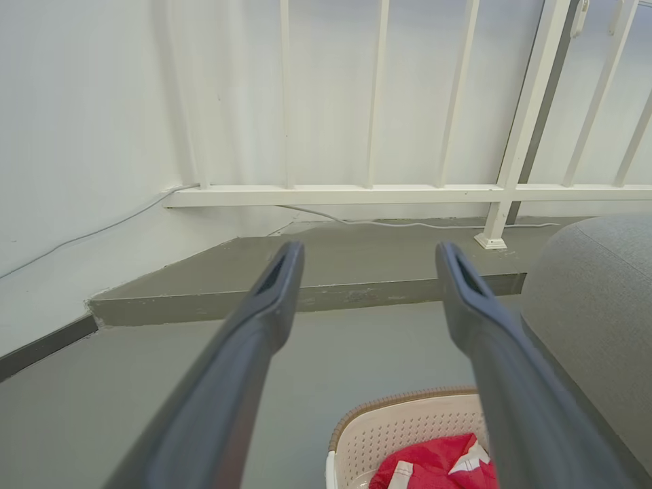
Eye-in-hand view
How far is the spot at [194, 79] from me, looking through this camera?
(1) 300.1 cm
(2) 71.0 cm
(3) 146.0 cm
2
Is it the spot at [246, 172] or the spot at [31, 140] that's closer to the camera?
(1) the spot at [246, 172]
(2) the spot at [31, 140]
2
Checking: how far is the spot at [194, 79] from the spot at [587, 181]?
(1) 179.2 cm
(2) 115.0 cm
2
